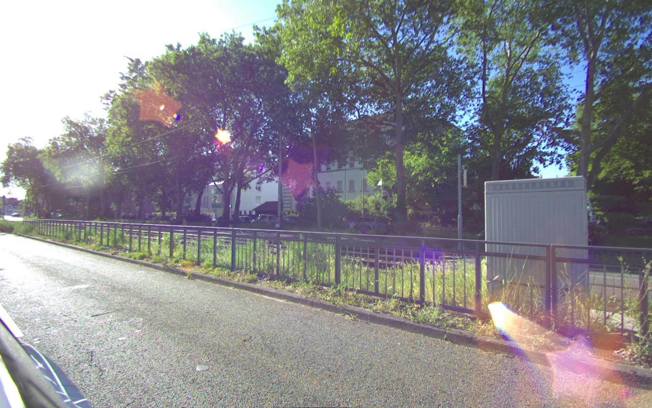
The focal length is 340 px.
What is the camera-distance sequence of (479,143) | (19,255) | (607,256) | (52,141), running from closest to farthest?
(607,256) < (19,255) < (479,143) < (52,141)

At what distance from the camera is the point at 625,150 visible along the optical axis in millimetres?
31330

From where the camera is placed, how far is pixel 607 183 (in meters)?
32.5

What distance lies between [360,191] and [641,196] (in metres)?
30.3

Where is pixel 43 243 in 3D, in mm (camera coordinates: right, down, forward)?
(-13319, 1924, 16288)

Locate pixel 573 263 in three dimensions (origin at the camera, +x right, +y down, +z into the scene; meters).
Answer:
(2.70, 0.63, 3.63)

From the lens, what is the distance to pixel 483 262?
387 inches

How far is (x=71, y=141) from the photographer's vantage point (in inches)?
2311

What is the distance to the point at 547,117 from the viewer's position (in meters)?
21.3

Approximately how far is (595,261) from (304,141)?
108ft

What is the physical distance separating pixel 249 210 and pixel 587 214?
232ft

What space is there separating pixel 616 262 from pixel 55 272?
34.9 ft

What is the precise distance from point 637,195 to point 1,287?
44.8 meters

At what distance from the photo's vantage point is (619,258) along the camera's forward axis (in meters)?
3.12

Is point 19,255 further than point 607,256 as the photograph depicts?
Yes

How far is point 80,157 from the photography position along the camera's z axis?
5773 cm

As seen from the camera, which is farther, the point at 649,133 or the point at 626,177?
the point at 626,177

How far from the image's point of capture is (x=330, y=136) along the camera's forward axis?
36168 millimetres

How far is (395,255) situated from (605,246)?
997 centimetres

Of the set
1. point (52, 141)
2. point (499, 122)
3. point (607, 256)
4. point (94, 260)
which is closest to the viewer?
point (607, 256)

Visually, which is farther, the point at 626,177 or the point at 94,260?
the point at 626,177

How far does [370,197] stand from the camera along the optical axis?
47.9 metres

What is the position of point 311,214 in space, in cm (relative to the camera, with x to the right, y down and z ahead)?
(-83, 103, 2989)
